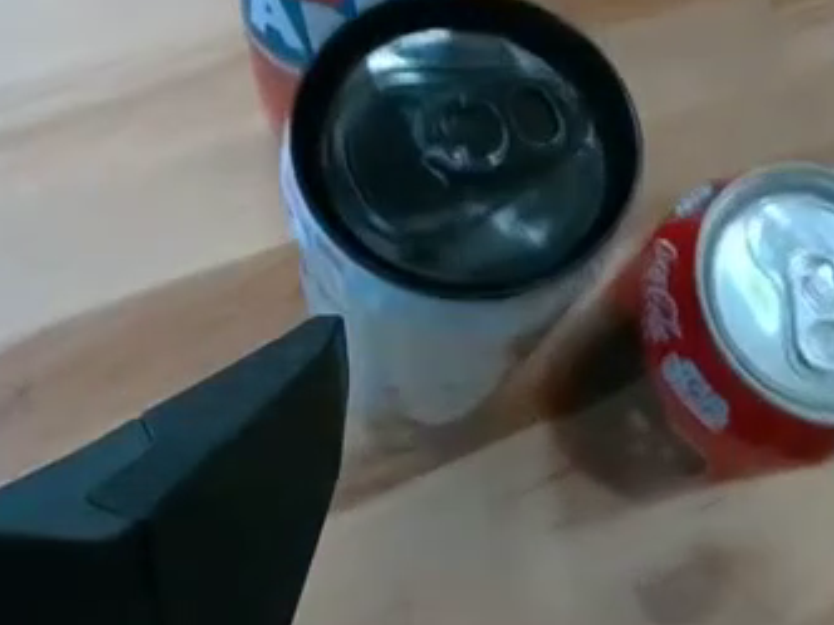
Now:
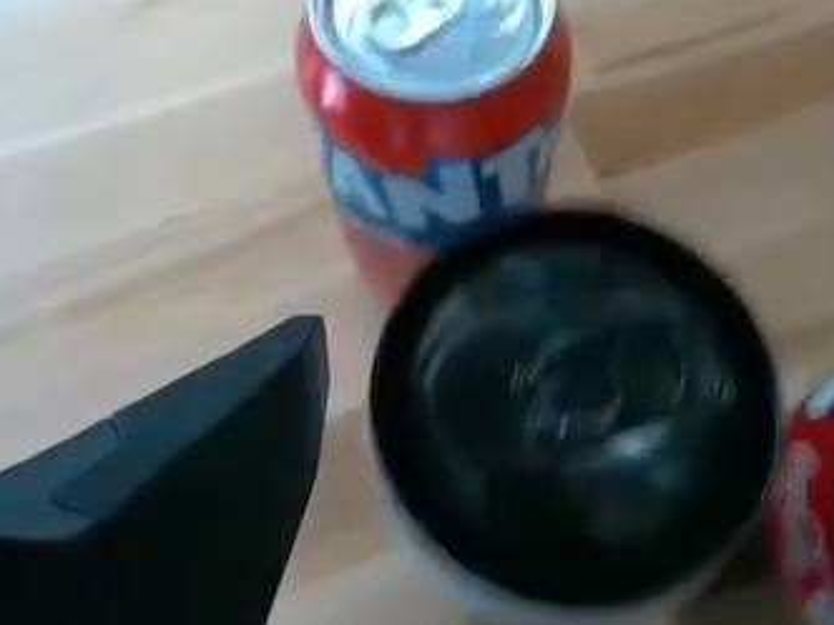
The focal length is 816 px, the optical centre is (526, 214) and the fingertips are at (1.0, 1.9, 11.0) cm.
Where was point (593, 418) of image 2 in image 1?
[484, 157]
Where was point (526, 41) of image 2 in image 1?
out of view
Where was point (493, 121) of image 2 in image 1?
out of view
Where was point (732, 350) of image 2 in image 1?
[608, 133]
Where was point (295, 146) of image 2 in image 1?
[210, 2]
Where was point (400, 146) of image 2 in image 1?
out of view
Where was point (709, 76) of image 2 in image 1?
out of view
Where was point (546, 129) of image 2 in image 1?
out of view
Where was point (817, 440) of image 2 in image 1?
[677, 237]
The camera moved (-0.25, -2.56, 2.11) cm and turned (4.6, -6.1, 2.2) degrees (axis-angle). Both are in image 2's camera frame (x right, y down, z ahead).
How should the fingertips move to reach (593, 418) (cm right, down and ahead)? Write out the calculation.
Same point in image 1: (484, 157)
Lens distortion: small
Without the rotation = (484, 157) rotated by (-4.6, 6.1, -2.2) degrees = (570, 223)
Shift in y = 223 - 418 = -195 px
Pixels from centre = 223 - 214 = 9 px
Depth = (focal length · move down - pixels from centre · move ahead) / shift = (816 · (-2.56) - 9 · 2.11) / (-195) = (-2088.96 - 18.99) / (-195) = -2107.95 / (-195) = 10.8 cm
Right of the camera = (x - centre x) · depth / focal length = (593 - 526) · 10.8 / 816 = 0.9 cm
Down from the camera = (y - centre y) · depth / focal length = (418 - 214) · 10.8 / 816 = 2.7 cm
From the fingertips = (right, down, depth) - fingertips = (0.9, 2.7, 10.8) - (1.0, 1.9, 11.0) = (-0.1, 0.8, -0.2) cm
If I closed now, would that point be between the fingertips? yes
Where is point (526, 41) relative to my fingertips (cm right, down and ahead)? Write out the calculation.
Same point in image 1: out of view, so can't triangulate
Depth by eye ≈ 17.6 cm
Right of the camera = (x - centre x) · depth / focal length = (526 - 526) · 17.6 / 816 = 0.0 cm
Down from the camera = (y - centre y) · depth / focal length = (41 - 214) · 17.6 / 816 = -3.7 cm
From the fingertips = (right, down, depth) - fingertips = (0.0, -3.7, 17.6) - (1.0, 1.9, 11.0) = (-1.0, -5.6, 6.6) cm
If I closed now, would that point be between the fingertips? no
